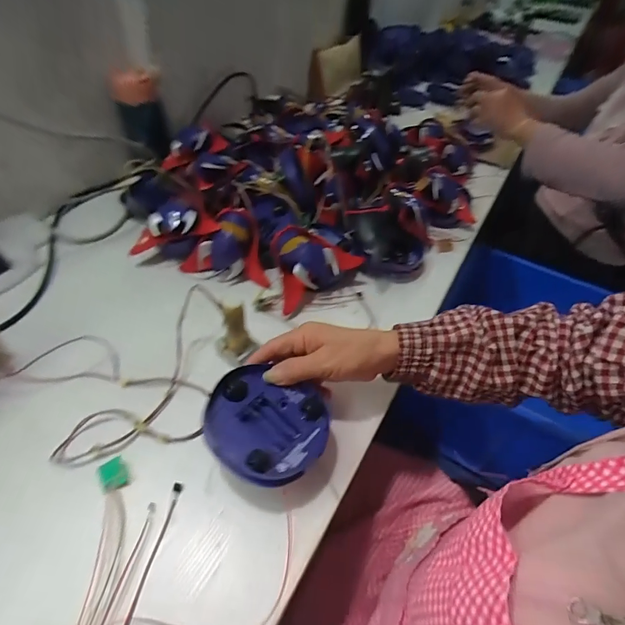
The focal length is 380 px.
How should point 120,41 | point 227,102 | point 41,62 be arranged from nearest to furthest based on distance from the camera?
point 41,62, point 120,41, point 227,102

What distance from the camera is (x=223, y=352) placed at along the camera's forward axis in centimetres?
43.0

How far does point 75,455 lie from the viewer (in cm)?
35.0

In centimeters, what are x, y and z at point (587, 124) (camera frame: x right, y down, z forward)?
(64.9, -44.3, 90.9)

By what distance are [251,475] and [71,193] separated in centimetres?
55.8

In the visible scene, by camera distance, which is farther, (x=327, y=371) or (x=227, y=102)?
(x=227, y=102)

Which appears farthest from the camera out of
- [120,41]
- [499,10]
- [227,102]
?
[499,10]

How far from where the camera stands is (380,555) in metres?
0.459

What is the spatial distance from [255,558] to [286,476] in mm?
73

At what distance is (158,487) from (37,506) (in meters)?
0.103

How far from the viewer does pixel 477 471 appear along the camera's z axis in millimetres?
725

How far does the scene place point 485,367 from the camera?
13.94 inches

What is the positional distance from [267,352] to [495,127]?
80.4 centimetres

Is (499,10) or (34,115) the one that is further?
(499,10)

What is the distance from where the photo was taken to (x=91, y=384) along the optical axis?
40.8 cm

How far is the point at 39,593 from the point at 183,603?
10.8cm

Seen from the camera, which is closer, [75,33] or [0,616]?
[0,616]

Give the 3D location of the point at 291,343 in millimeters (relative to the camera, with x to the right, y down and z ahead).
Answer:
(-21, 30, 369)

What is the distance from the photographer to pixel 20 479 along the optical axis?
0.349 metres

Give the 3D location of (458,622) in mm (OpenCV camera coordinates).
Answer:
(81, 171, 212)

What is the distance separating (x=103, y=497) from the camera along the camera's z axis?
337 millimetres

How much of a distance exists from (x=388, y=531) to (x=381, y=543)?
0.016m

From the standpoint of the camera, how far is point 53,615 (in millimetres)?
279
